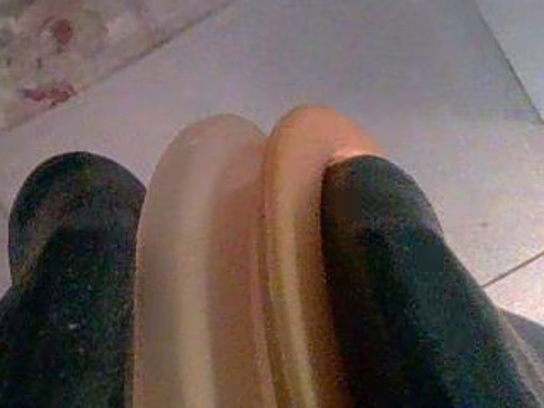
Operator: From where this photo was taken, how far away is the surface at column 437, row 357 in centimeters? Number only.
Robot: 6.2
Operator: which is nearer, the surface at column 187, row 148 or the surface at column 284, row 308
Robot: surface at column 284, row 308
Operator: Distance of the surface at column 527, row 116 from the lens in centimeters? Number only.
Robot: 68.5
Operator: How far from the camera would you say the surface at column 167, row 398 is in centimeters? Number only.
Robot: 6.6
